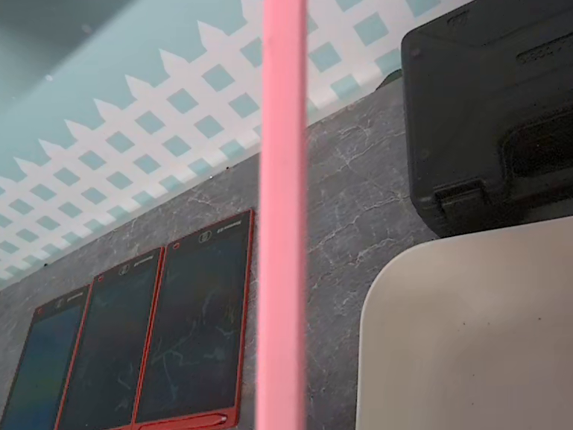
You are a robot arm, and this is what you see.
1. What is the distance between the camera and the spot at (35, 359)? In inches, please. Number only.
28.5
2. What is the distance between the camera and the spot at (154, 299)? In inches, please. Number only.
24.3
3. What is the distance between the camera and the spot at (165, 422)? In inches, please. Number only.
20.2
